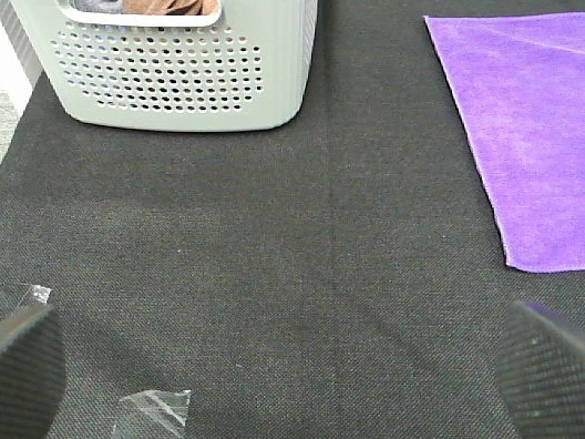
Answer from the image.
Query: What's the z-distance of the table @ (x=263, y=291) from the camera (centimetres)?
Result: roughly 40.6 centimetres
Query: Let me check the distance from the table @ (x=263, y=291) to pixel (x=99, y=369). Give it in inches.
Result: roughly 4.8 inches
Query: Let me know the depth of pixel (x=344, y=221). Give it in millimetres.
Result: roughly 444 millimetres
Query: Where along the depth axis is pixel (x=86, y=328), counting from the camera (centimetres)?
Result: roughly 38.8 centimetres
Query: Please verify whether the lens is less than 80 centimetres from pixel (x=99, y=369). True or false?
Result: true
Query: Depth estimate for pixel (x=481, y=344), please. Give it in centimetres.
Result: roughly 38.0 centimetres
